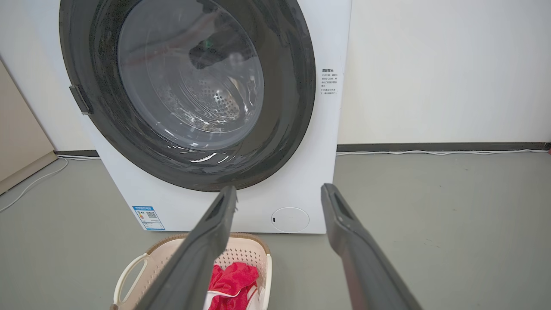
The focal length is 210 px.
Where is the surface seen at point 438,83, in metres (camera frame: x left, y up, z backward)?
(-0.752, 0.407, -0.958)

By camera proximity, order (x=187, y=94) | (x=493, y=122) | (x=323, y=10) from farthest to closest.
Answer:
(x=493, y=122)
(x=187, y=94)
(x=323, y=10)

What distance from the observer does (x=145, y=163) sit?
1.796 ft

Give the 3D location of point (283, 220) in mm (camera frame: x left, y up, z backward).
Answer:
(-27, -154, -672)

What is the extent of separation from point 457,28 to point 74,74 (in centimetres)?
129.7

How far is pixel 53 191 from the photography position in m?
0.996

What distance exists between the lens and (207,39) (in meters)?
0.429

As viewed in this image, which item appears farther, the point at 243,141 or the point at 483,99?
the point at 483,99

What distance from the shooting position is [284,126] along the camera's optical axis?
454 mm

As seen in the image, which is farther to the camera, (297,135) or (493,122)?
(493,122)

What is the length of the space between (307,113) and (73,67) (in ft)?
1.610

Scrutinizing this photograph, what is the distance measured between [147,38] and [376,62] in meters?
0.875

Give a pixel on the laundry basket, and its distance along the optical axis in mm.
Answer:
(245,252), 572 mm

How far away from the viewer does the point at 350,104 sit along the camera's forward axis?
1021mm

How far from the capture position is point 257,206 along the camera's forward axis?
64.3 cm

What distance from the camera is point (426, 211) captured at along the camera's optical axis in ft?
2.424

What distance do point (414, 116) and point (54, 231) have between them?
1.626m

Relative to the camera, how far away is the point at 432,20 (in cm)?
81.6
